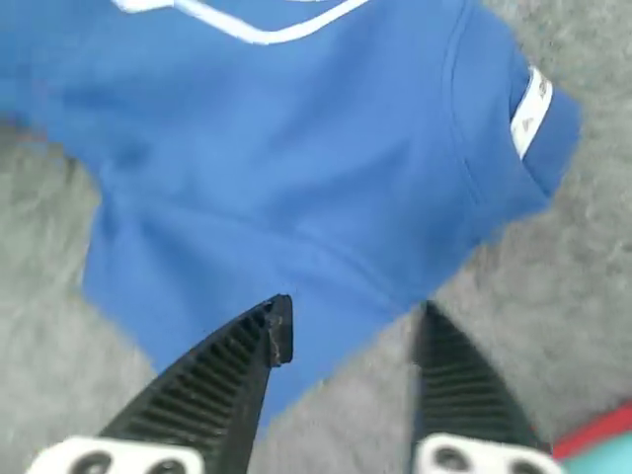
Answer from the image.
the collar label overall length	0.04 meters
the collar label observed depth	0.21 meters
